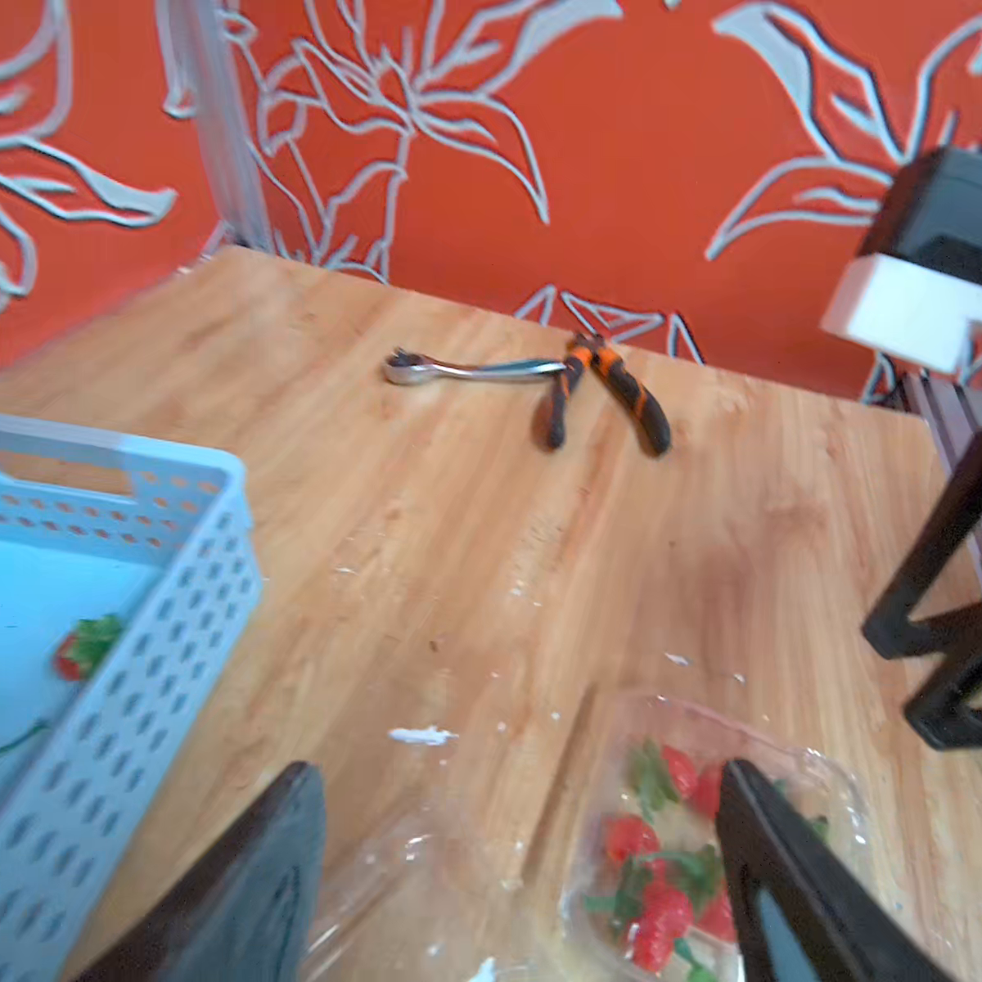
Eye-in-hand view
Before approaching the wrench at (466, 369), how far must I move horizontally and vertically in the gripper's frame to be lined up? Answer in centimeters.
left 4.3 cm, down 4.5 cm
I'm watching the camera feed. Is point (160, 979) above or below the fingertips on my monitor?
below
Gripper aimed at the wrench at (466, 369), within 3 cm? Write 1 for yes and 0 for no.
0
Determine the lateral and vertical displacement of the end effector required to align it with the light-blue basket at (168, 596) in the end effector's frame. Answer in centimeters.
left 13.5 cm, down 4.6 cm
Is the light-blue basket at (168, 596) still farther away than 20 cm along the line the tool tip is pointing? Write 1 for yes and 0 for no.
0
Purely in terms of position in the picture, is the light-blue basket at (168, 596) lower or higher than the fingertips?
higher
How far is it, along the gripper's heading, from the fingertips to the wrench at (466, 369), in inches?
about 15.1 in
